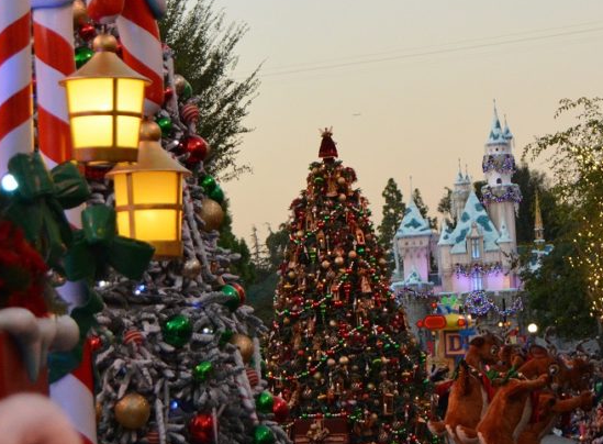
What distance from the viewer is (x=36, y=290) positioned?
5.43 meters

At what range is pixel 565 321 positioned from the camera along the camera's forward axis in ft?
250

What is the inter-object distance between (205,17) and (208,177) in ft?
51.2

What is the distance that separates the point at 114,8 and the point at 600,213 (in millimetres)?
40124

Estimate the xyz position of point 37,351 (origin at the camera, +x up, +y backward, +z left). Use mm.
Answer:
(-372, -5294, 760)

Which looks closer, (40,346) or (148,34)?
(40,346)

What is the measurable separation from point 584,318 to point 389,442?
48.7 m

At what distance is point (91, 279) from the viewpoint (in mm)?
7427

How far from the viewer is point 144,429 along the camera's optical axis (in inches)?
415

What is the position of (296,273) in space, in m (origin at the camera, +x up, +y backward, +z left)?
(-0.79, -28.60, 0.09)

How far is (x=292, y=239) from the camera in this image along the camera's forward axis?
28771 millimetres

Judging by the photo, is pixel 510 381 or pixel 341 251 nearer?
pixel 510 381

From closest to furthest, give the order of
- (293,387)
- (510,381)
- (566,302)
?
(510,381) → (293,387) → (566,302)

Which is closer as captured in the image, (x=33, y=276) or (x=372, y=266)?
(x=33, y=276)

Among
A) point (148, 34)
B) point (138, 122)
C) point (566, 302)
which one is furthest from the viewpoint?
point (566, 302)

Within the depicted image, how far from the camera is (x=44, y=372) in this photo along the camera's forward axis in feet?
18.2

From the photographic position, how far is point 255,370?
11.6m

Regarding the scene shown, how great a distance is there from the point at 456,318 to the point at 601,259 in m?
26.5

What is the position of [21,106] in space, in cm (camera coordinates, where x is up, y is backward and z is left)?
(49, -768, 117)

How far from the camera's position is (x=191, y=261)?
10811 millimetres

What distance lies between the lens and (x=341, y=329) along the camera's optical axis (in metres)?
28.1

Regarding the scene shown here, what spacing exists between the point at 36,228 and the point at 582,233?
46.7 m

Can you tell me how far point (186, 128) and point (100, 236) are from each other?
431cm
